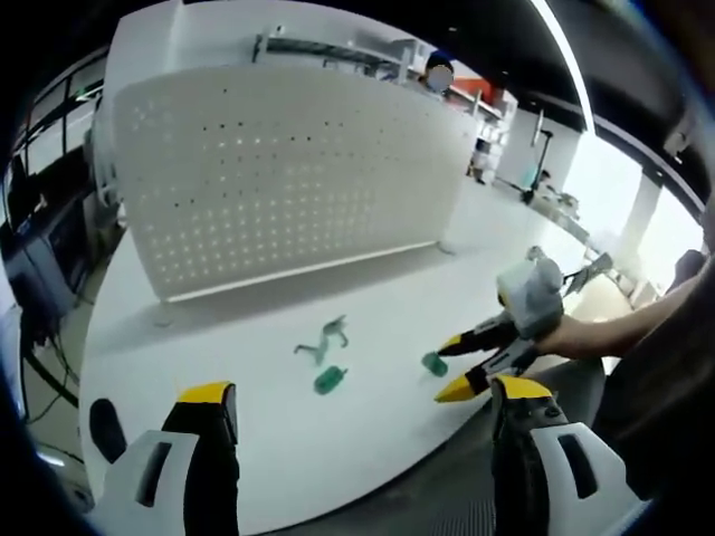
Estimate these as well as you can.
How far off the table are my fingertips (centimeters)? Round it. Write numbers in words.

Eighteen centimetres.

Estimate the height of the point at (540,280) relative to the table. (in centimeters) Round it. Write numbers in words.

Twenty-one centimetres.

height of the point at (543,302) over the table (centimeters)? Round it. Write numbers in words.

Nineteen centimetres.

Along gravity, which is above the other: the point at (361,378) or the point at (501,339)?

The point at (501,339).

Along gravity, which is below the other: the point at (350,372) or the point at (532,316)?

The point at (350,372).

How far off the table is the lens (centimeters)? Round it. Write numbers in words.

Thirty centimetres.

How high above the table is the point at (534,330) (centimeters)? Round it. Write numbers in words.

Sixteen centimetres.

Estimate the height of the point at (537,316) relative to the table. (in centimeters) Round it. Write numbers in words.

Eighteen centimetres.

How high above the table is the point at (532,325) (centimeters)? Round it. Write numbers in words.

Seventeen centimetres.

